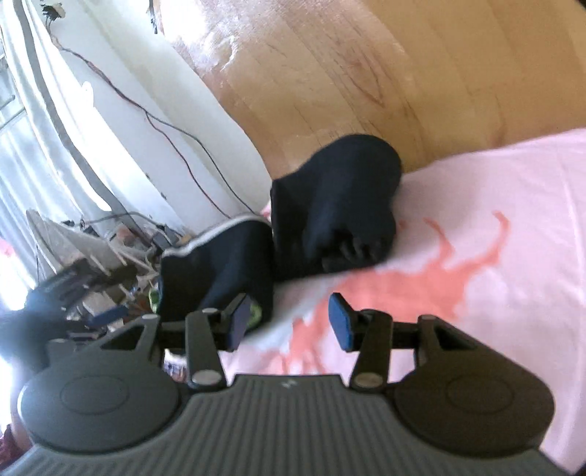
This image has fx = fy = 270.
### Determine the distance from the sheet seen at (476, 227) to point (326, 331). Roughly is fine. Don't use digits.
Sixteen centimetres.

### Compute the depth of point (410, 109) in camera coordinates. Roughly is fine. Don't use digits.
Thirty-one centimetres.

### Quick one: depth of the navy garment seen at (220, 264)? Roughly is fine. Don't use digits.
Thirty-two centimetres.

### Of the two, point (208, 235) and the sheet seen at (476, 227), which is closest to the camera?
The sheet seen at (476, 227).

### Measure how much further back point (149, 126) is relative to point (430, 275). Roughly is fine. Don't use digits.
Thirty-seven centimetres.

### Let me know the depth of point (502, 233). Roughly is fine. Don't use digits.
Sixteen centimetres.

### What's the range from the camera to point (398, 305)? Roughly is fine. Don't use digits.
Eighteen centimetres.

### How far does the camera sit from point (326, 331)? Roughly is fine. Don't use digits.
Twenty-one centimetres.

